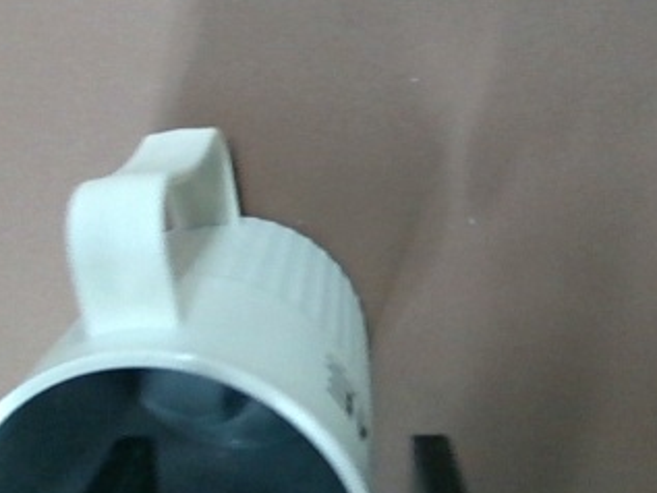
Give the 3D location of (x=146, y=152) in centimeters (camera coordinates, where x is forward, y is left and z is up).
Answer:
(19.5, 4.5, 2.3)

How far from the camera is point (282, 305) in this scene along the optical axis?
0.175 m

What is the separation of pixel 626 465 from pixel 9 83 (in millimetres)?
209

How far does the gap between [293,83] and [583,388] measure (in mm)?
121

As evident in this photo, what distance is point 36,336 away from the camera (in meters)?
0.243

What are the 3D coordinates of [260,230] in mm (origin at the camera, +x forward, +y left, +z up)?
(213, 18, 4)

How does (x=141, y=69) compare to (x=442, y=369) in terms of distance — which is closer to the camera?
(x=141, y=69)

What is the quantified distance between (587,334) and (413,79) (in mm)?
89

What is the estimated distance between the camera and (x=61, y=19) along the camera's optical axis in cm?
21.2

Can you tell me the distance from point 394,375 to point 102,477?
11.0cm

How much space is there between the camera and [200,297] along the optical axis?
164 mm

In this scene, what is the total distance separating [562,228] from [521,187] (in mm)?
17

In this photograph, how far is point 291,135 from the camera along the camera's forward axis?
21.9 centimetres

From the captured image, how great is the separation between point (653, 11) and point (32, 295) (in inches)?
7.52

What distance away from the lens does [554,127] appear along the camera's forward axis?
0.213 m

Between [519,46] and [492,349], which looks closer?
[519,46]

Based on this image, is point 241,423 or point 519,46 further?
point 241,423

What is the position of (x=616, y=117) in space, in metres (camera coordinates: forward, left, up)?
(0.212, -0.077, 0.035)

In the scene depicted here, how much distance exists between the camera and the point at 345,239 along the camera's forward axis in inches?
8.92

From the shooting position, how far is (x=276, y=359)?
0.153 metres

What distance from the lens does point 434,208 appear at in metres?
0.223
